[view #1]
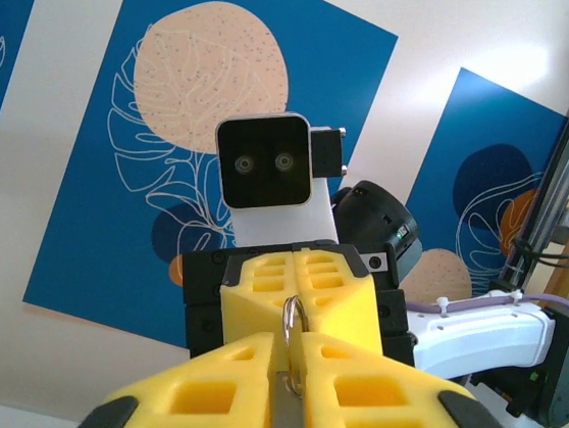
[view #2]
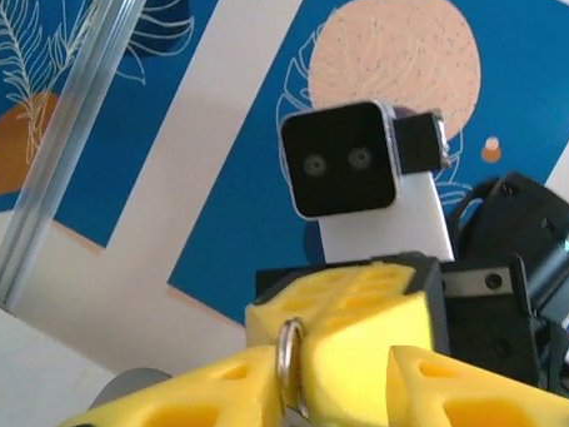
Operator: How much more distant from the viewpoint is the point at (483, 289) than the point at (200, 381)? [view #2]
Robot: ~9.1 centimetres
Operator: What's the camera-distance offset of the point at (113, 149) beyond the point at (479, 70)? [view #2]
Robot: ~12.4 centimetres
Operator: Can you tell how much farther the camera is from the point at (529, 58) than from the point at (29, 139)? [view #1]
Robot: ~10.2 centimetres
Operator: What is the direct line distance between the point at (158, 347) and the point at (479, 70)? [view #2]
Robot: ~62.9 centimetres
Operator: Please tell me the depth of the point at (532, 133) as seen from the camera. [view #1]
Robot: ~71.8 centimetres
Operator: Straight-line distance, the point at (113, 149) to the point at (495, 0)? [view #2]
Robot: ~59.3 centimetres
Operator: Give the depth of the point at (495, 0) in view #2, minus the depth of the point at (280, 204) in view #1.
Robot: 43.9 centimetres
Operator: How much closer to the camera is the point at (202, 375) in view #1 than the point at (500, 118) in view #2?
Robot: 57.2 centimetres
